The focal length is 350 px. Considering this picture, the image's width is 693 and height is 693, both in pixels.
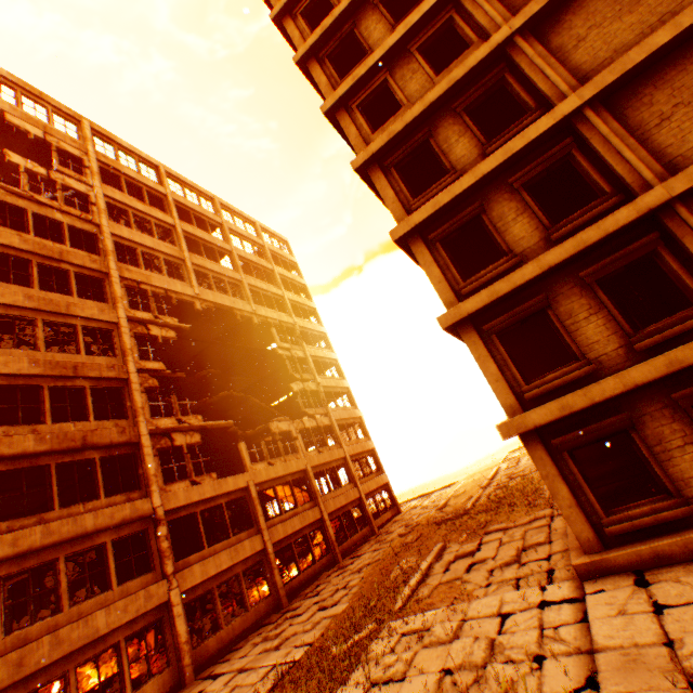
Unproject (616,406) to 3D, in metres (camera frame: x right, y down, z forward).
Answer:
(5.89, 1.31, 7.56)

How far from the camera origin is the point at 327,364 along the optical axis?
32219 mm

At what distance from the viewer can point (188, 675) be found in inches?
469

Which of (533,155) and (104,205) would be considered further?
(104,205)

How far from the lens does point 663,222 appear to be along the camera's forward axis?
24.3 feet

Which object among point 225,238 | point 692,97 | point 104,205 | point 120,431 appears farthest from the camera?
point 225,238

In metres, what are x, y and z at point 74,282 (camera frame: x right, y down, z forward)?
(-12.60, -2.98, 16.03)

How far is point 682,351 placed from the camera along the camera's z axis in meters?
6.84

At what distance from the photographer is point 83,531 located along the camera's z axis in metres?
11.7

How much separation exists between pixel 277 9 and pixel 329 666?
74.6 feet

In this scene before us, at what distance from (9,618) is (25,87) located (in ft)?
97.2

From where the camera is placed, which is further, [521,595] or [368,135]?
[368,135]

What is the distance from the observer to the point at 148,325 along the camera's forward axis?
1814 centimetres

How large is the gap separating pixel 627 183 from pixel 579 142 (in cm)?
165

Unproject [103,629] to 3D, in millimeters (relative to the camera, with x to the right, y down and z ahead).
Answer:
(-7591, 8842, 10820)

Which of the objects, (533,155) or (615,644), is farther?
(533,155)

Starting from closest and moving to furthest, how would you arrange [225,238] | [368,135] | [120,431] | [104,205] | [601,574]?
1. [601,574]
2. [368,135]
3. [120,431]
4. [104,205]
5. [225,238]

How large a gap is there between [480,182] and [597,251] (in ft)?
11.2

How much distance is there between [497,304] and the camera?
9.04 meters

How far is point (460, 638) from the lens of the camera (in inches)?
267

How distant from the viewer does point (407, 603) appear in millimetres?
9867

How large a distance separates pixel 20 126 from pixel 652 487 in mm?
30627

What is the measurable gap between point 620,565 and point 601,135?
9.39 metres
